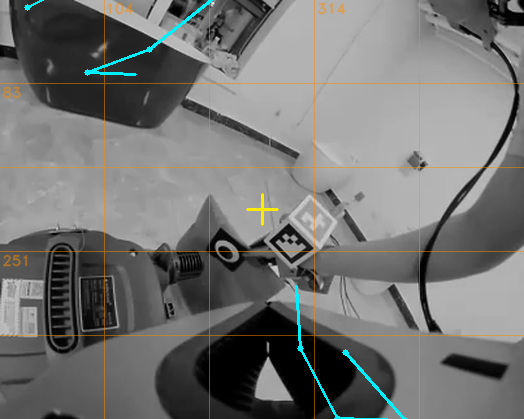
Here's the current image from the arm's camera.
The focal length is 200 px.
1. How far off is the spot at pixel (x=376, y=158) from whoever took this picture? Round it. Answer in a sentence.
Its depth is about 2.0 m.
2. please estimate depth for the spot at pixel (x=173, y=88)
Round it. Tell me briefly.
About 0.9 m from the camera.
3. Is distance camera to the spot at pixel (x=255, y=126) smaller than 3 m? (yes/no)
Yes.
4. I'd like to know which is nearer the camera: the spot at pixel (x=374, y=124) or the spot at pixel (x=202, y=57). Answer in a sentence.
The spot at pixel (x=202, y=57) sits closer.
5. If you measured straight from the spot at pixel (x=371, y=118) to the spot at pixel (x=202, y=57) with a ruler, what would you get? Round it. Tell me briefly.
About 2.0 m apart.
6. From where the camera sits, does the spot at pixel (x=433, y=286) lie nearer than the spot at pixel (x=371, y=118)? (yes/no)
Yes.
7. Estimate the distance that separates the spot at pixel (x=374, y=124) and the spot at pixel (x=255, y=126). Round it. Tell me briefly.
Roughly 1.4 m in a straight line.
